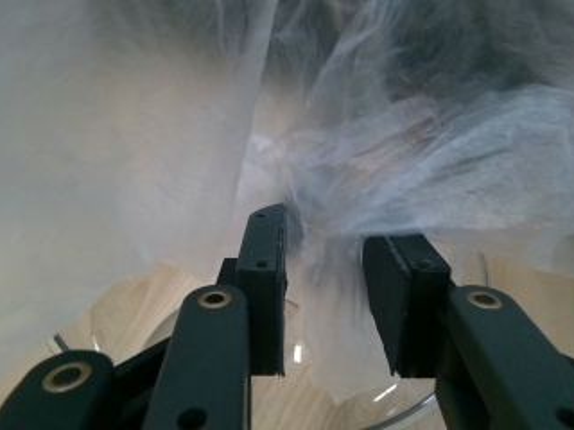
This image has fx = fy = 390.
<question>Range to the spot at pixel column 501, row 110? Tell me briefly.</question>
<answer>Roughly 142 millimetres from the viewpoint.</answer>
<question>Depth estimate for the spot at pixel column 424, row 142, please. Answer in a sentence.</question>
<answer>Its depth is about 138 millimetres.</answer>
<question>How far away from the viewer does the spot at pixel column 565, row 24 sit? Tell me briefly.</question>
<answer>Around 147 millimetres.</answer>
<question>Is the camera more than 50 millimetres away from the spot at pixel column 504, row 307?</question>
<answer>yep</answer>
